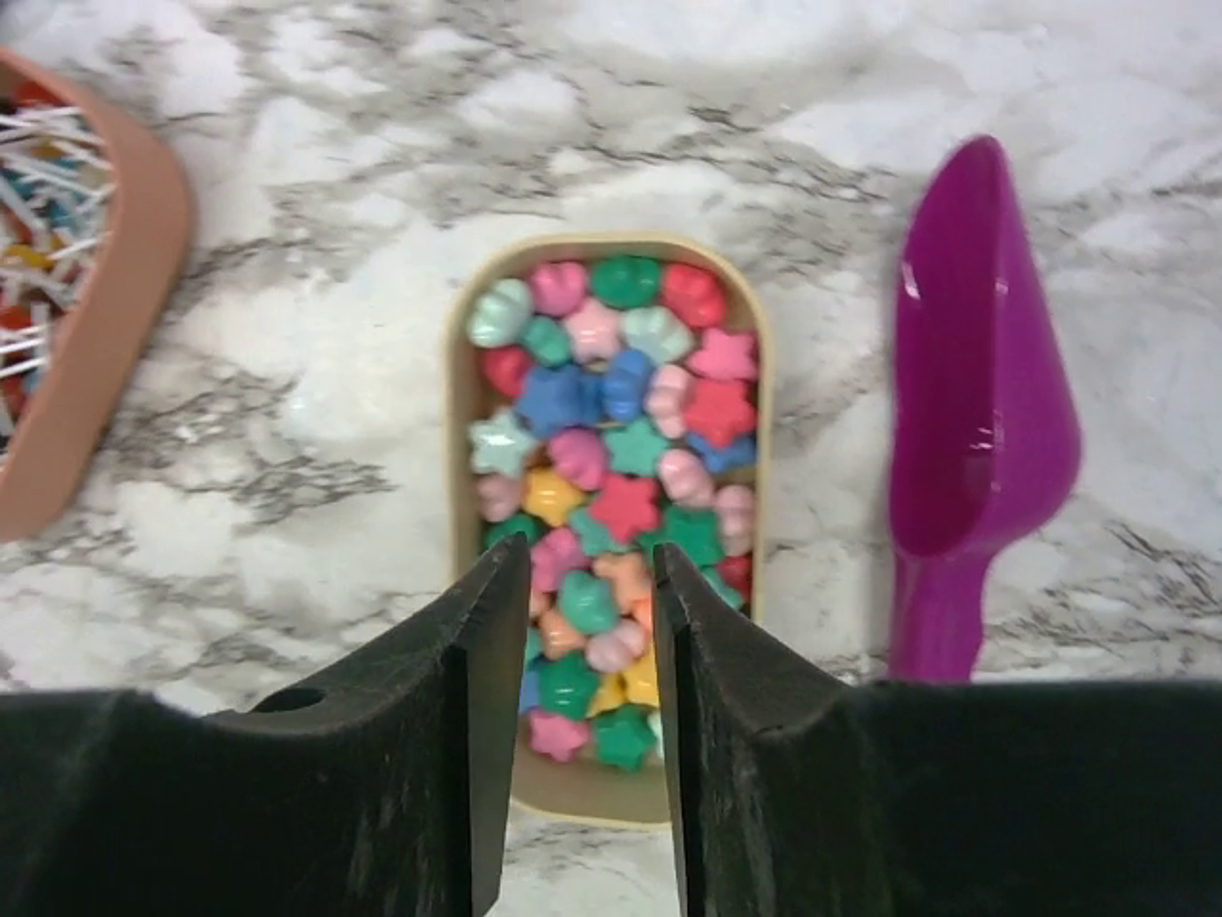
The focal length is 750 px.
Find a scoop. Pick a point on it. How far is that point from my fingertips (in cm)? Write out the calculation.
Where the fingertips would meet: pixel (587, 562), depth ≈ 14.9 cm
Scoop: pixel (986, 459), depth ≈ 20.2 cm
Ahead = object depth - fingertip depth = 20.2 - 14.9 = 5.3 cm
Right of the fingertips ≈ 10.6 cm
Down from the fingertips ≈ -2.1 cm
Straight-line distance = √(ahead² + right² + down²) = √(5.3² + 10.6² + (-2.1)²) = 12.0 cm
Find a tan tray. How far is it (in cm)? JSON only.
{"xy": [583, 791], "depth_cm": 26.0}
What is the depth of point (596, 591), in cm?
25.4
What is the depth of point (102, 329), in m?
0.27
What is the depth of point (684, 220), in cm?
26.1
